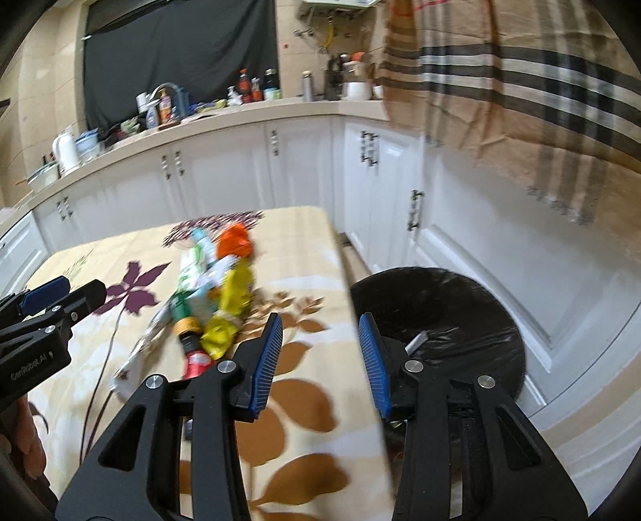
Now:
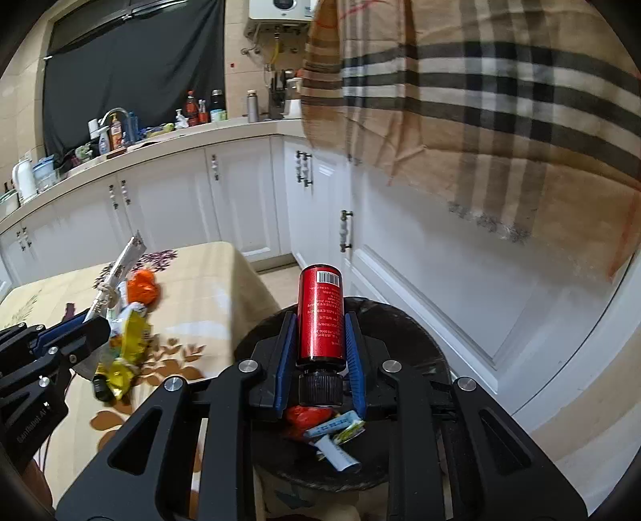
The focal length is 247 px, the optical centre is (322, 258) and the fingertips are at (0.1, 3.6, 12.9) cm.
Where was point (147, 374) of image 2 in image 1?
[251, 329]
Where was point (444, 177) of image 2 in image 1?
[524, 164]
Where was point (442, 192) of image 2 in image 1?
[522, 177]
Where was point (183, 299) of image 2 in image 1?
[283, 256]
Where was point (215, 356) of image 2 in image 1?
[337, 307]
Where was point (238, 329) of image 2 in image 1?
[346, 285]
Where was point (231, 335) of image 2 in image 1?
[348, 288]
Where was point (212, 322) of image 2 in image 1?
[324, 276]
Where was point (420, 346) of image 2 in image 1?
[495, 317]
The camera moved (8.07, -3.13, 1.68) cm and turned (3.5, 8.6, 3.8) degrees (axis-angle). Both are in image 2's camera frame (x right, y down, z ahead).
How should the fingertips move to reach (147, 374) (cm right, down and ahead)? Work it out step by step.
Same point in image 1: (251, 329)
Lens distortion: too large to triangulate
Depth ~ 17.0 cm
Right of the camera ~ -16.5 cm
Down from the camera ~ 10.9 cm
From the fingertips = (right, down, depth) - fingertips = (-16.5, 10.9, 17.0) - (0.1, 3.6, 12.9) = (-16.6, 7.3, 4.1) cm
Between the fingers? no
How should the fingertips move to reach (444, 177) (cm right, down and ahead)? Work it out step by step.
Same point in image 1: (524, 164)
Lens distortion: too large to triangulate
Depth ~ 25.8 cm
Right of the camera ~ 14.6 cm
Down from the camera ~ -9.6 cm
From the fingertips = (right, down, depth) - fingertips = (14.6, -9.6, 25.8) - (0.1, 3.6, 12.9) = (14.5, -13.2, 12.9) cm
Between the fingers? no
